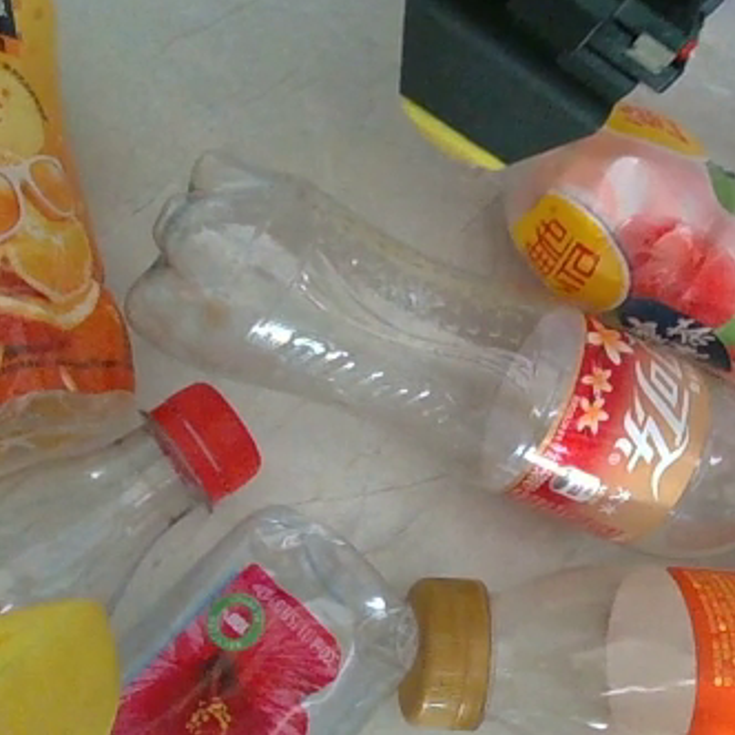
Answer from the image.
Cutting the print down the middle and keeping only the left piece, would you still have most of the pink plastic bottle at (632, 226)?
Answer: no
If the goal is to get the pink plastic bottle at (632, 226) farther from the photo's vertical midline, should I tap its left or right side?
Answer: left
